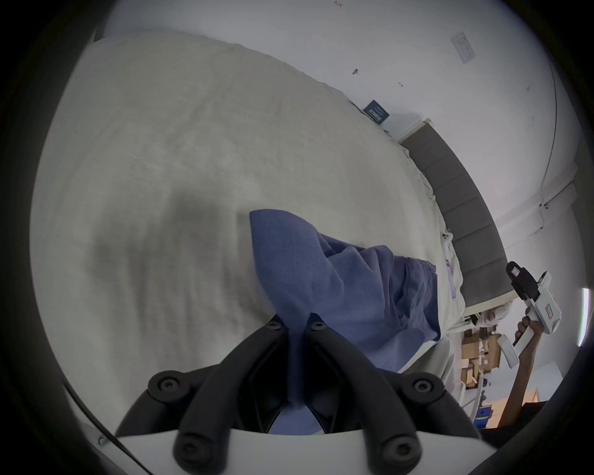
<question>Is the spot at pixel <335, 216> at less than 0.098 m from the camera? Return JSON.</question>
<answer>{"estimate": false}</answer>
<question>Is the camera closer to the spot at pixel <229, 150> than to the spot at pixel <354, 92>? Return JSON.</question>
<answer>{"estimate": true}</answer>
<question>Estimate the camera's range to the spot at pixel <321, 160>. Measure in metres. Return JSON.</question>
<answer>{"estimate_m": 0.269}</answer>
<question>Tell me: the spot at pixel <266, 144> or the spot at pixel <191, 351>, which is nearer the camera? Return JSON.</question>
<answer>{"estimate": "spot at pixel <191, 351>"}</answer>
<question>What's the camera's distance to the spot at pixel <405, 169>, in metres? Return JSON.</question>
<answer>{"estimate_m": 0.656}</answer>
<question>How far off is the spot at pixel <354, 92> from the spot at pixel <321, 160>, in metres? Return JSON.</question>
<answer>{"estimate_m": 0.949}</answer>
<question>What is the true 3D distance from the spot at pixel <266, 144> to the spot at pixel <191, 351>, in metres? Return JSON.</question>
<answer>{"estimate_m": 0.239}</answer>
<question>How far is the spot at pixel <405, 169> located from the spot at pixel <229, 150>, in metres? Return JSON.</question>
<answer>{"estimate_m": 0.772}</answer>
